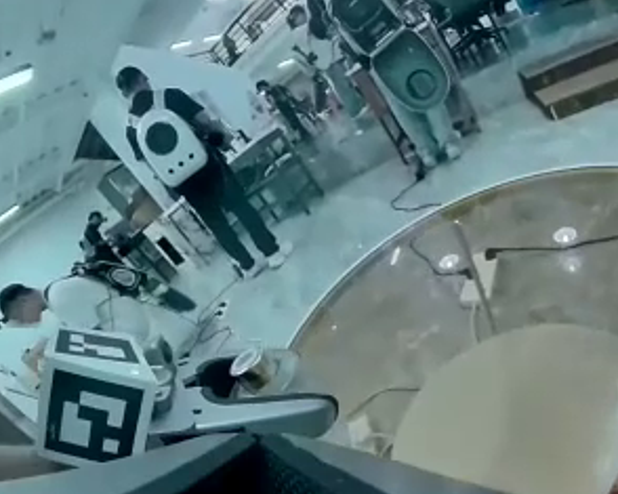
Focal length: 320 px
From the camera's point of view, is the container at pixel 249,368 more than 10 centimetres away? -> Yes
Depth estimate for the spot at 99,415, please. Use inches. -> 5.3 inches or so.
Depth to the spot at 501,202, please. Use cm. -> Estimated at 49.5 centimetres.
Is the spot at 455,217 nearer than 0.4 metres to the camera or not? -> No
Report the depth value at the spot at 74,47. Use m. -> Looks like 2.600 metres.
